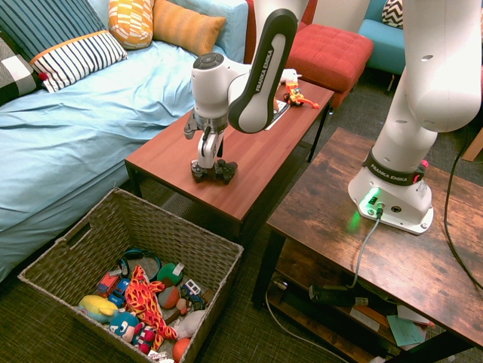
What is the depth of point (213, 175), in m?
0.87
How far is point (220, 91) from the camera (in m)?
0.67
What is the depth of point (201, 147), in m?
0.71
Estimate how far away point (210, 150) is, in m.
0.73
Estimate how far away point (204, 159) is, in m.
0.75
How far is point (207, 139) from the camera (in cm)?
73.6
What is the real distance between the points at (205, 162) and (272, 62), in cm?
30.8
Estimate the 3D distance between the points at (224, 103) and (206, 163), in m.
0.16
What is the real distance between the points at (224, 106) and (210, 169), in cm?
20.4
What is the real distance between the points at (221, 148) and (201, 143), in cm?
18.0
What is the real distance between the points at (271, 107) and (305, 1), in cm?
19.2
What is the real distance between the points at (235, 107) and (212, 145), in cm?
15.2
